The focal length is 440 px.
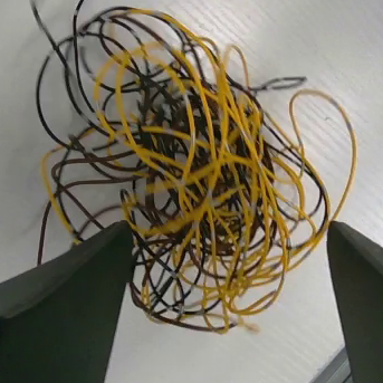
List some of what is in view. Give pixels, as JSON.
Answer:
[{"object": "cables", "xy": [191, 187]}]

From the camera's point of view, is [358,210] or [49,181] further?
[358,210]

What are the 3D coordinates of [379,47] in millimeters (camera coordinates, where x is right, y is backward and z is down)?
(99, -226, -77)

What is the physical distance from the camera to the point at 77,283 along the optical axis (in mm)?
104

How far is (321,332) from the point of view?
0.856ft

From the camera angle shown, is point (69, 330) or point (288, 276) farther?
point (288, 276)

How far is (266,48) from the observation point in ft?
0.72

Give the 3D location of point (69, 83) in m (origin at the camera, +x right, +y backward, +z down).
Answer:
(-0.058, -0.210, -0.051)

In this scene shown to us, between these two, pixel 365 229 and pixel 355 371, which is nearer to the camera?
pixel 355 371

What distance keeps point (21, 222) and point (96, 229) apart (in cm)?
3.6

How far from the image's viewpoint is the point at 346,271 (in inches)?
4.92

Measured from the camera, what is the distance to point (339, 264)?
0.13 meters

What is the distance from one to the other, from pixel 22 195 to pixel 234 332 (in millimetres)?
136

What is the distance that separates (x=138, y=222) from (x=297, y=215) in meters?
0.09

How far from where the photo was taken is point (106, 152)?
21.9 centimetres

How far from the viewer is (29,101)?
210 millimetres

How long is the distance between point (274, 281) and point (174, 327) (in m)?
0.06

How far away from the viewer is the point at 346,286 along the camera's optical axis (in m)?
0.12
